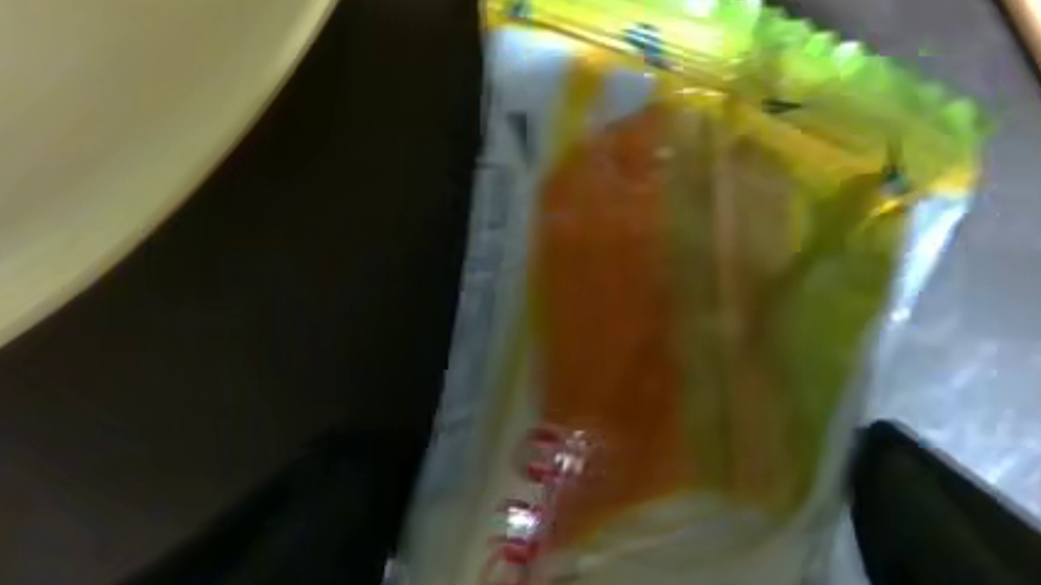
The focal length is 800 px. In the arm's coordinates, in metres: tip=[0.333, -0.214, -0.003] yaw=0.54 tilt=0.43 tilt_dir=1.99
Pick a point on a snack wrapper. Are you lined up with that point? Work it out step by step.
Snack wrapper: at (728, 172)
Spot straight below the gripper: (603, 466)
Error right in the picture ≈ 0.011 m
Error up in the picture ≈ 0.036 m
Picture right, in the arm's axes = (cos(yaw), sin(yaw)) = (cos(0.54), sin(0.54)) = (0.858, 0.514)
Picture up, in the arm's axes = (-sin(yaw), cos(yaw)) = (-0.514, 0.858)
Move = error right · picture right + error up · picture up = 0.011 · (0.858, 0.514) + 0.036 · (-0.514, 0.858) = (-0.009, 0.037) m
Target = tip + move = (0.333, -0.214) + (-0.009, 0.037) = (0.324, -0.177) m
Length of the move = √((-0.009)² + 0.037²) = 0.038 m
Lined up (within 0.02 m)? 0.038 ≥ 0.02, so no
